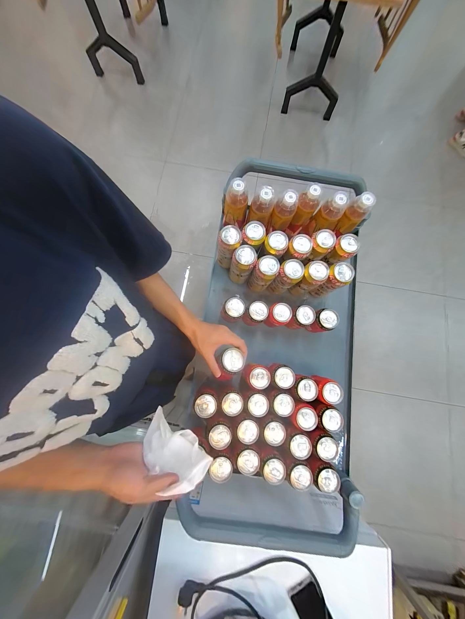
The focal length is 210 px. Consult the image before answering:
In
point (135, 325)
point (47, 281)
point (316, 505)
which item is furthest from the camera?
point (316, 505)

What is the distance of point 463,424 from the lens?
1388 millimetres

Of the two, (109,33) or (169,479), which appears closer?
(169,479)

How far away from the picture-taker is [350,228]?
24.48 inches

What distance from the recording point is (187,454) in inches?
15.15

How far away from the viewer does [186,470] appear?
0.361 m

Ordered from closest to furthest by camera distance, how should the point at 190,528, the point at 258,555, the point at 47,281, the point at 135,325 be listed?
the point at 47,281
the point at 135,325
the point at 190,528
the point at 258,555

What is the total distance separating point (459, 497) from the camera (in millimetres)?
1315

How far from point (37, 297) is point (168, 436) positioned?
33.5 cm

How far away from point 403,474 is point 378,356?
76.1 centimetres

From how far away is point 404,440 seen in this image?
1.406m

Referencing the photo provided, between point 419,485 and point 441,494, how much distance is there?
140 mm

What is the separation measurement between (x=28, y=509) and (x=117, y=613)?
38.1 cm

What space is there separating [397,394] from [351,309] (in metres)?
1.297

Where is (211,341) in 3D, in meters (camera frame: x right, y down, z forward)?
(-0.048, 0.073, 0.476)

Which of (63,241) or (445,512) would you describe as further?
(445,512)

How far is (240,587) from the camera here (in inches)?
21.09

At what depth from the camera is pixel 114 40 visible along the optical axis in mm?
1604

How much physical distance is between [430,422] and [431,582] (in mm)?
825

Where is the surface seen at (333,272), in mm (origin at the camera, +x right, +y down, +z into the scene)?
(265, -97, 543)

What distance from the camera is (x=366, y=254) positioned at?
1.729m

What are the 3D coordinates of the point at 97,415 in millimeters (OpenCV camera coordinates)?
(-206, 162, 315)

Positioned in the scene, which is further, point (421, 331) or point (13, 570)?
point (421, 331)
